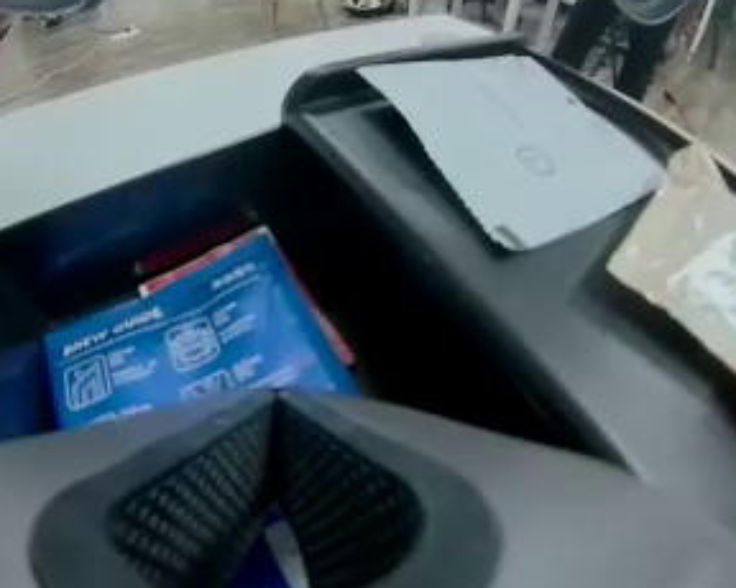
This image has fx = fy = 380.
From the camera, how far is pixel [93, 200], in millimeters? 104mm
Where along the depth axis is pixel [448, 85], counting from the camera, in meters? 0.124m
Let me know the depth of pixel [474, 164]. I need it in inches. 4.2in
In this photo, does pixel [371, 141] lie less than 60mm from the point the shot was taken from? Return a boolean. false
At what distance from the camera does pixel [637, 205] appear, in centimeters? 11.5cm
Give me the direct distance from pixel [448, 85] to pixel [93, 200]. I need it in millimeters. 130mm
